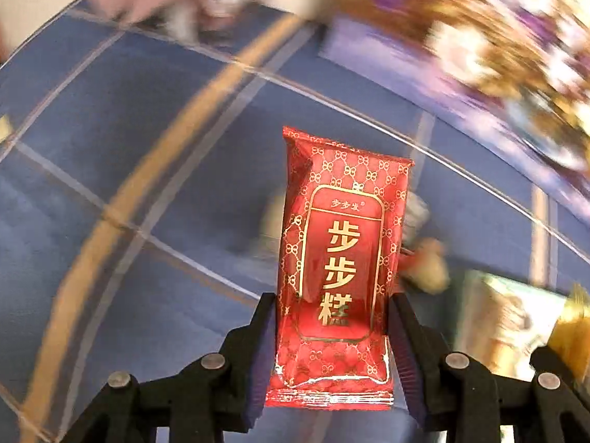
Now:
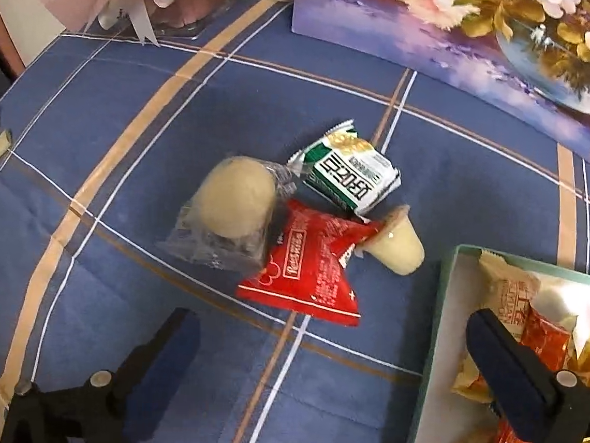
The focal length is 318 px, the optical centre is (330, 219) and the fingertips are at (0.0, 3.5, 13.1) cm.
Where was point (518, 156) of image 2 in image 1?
[503, 195]
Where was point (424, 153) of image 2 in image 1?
[433, 189]
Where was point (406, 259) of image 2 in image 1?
[436, 282]
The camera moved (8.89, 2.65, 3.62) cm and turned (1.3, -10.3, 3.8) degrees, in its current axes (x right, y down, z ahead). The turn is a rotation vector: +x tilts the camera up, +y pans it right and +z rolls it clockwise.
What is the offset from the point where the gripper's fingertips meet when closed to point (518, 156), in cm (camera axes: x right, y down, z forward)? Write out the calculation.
Same point in image 1: (503, 195)
Lens distortion: large, but it has little effect on this depth
Corrected for the turn = (503, 195) rotated by (-1.3, 10.3, -3.8) degrees = (583, 185)
Shift in x = 583 - 518 = 65 px
Pixels from centre = 583 - 330 = 253 px
Depth = (focal length × move right - pixels from centre × move ahead) / shift = (318 × 8.89 - 253 × 3.62) / 65 = (2827.02 - 915.86) / 65 = 1911.16 / 65 = 29.4 cm
Right of the camera ≈ 20.1 cm
Down from the camera ≈ -6.8 cm
Offset = (right, down, depth) - fingertips = (20.1, -6.8, 29.4) - (0.0, 3.5, 13.1) = (20.1, -10.3, 16.3) cm
Between the fingers? no
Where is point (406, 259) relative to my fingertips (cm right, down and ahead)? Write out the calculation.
Same point in image 1: (436, 282)
Lens distortion: small
Corrected for the turn = (436, 282) rotated by (-1.3, 10.3, -3.8) degrees = (510, 285)
Shift in x = 510 - 406 = 104 px
Pixels from centre = 510 - 330 = 180 px
Depth = (focal length × move right - pixels from centre × move ahead) / shift = (318 × 8.89 - 180 × 3.62) / 104 = (2827.02 - 651.6) / 104 = 2175.42 / 104 = 20.9 cm
Right of the camera = (x - centre x) × depth / focal length = (406 - 330) × 20.9 / 318 = 5.0 cm
Down from the camera = (y - centre y) × depth / focal length = (259 - 219) × 20.9 / 318 = 2.6 cm
Offset = (right, down, depth) - fingertips = (5.0, 2.6, 20.9) - (0.0, 3.5, 13.1) = (5.0, -0.9, 7.8) cm
Between the fingers? no
